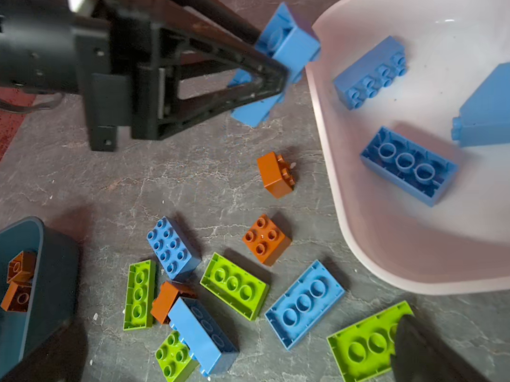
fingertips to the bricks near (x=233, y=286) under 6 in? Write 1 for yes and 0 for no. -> 0
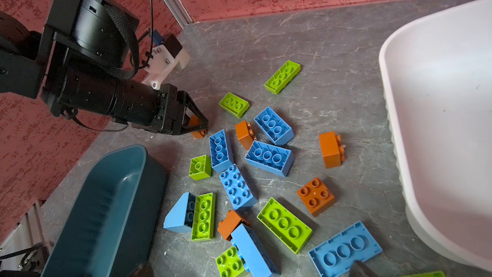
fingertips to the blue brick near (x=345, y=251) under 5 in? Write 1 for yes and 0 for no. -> 0
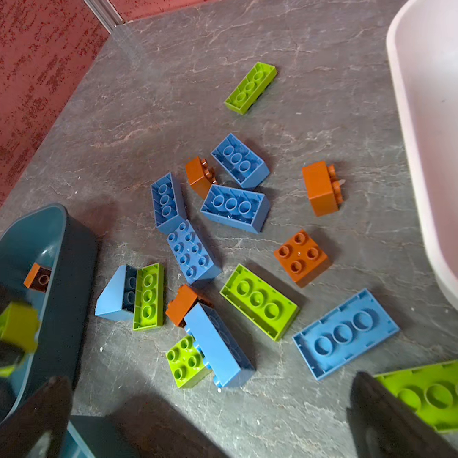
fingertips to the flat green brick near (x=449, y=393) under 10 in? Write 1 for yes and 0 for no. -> 1
